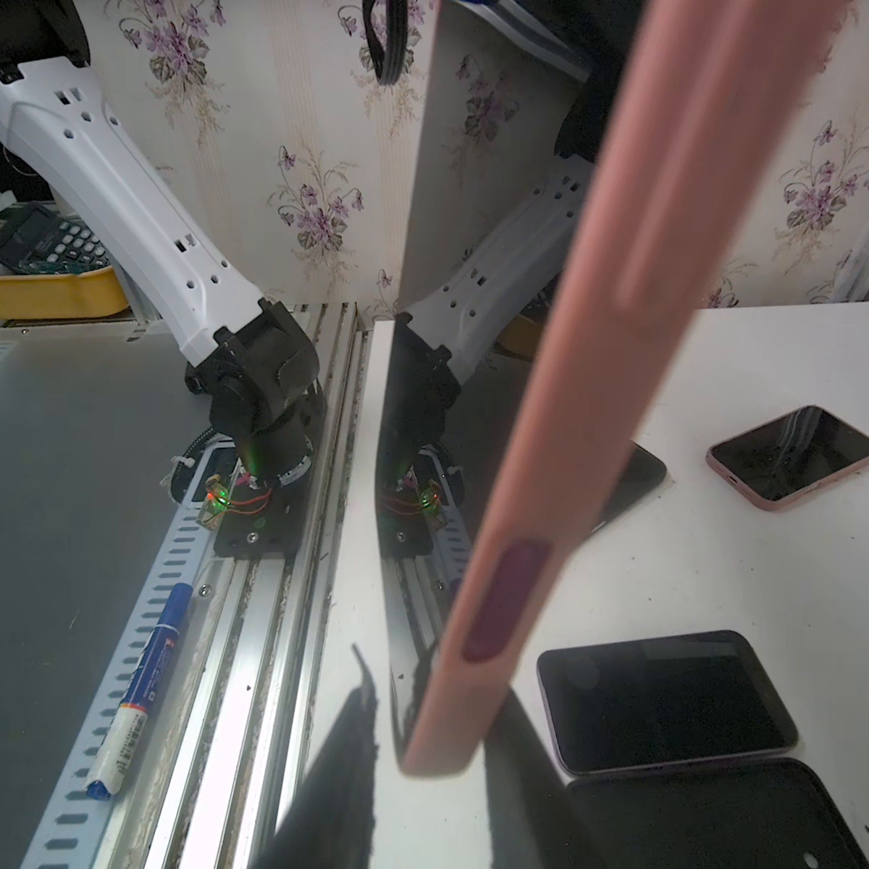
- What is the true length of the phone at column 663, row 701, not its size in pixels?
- It comes to about 14.8 centimetres.
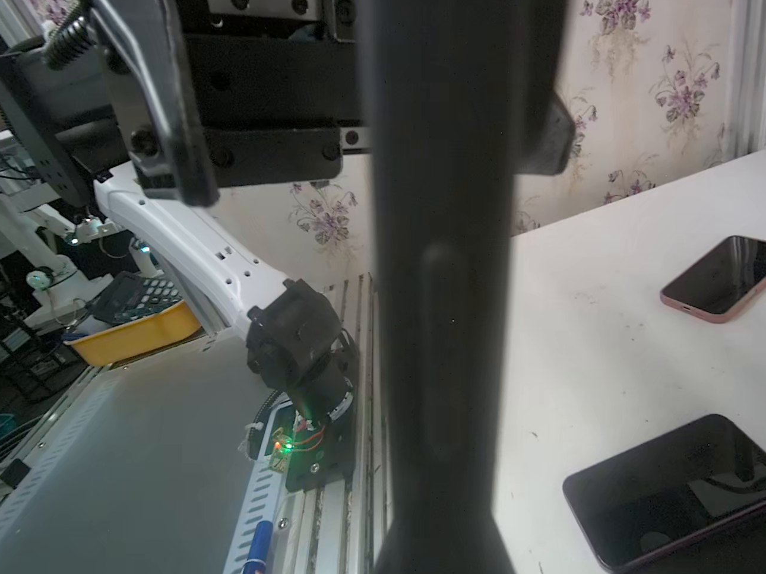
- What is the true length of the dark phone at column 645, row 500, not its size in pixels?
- It comes to about 14.8 centimetres.
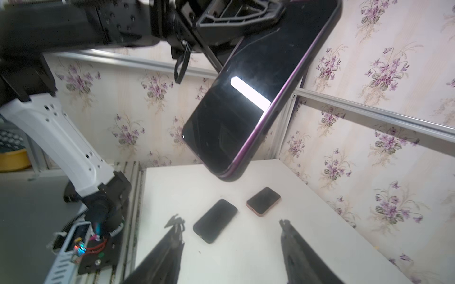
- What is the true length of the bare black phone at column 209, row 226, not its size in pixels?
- It comes to about 14.6 centimetres.
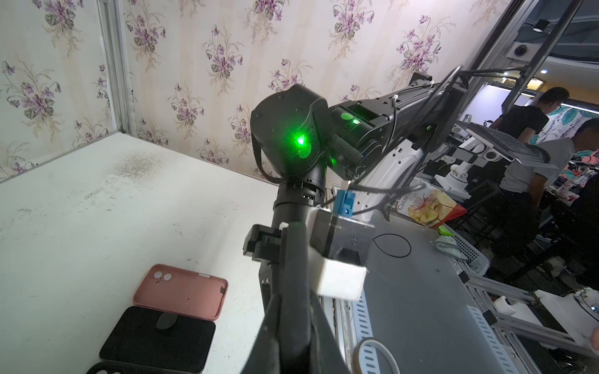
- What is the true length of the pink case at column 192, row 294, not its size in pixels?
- It comes to about 15.2 centimetres.
